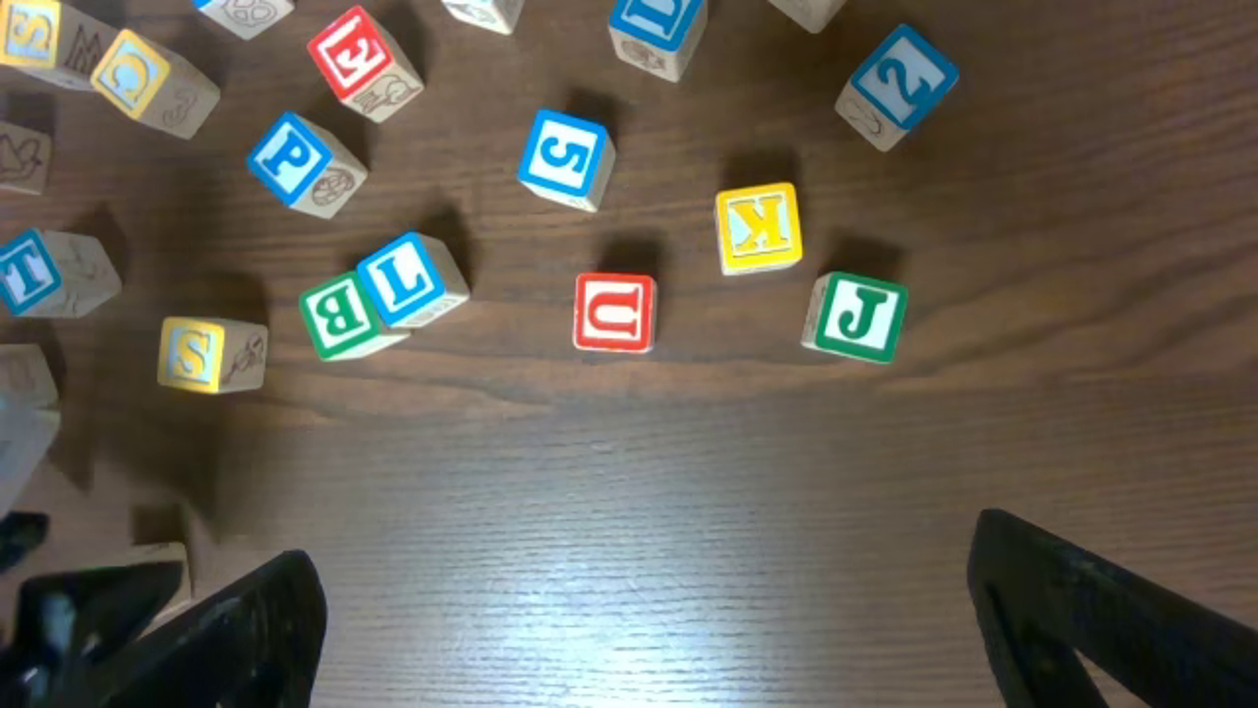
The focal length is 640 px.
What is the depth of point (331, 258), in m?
0.298
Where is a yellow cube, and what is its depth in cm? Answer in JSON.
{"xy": [757, 209], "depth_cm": 24.4}
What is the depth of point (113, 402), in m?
0.315
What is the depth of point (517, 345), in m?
0.289
